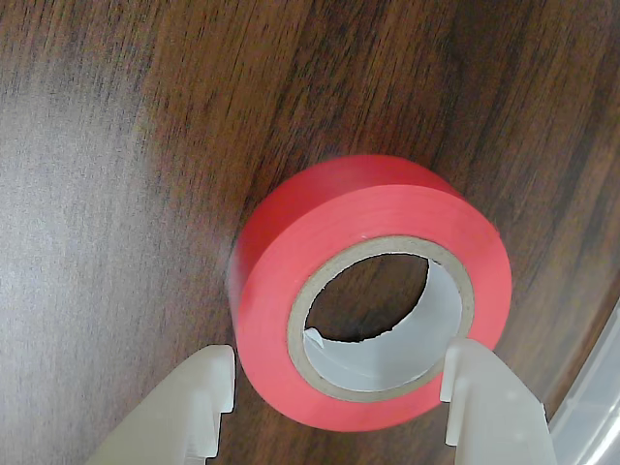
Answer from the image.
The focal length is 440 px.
Q1. distance camera the spot at (104, 207)
Give it in inches.
A1. ~6.0 in

Q2. distance camera the spot at (367, 317)
Give it in inches.
A2. ~7.4 in

Q3. distance camera the spot at (363, 76)
Give it in inches.
A3. ~6.0 in

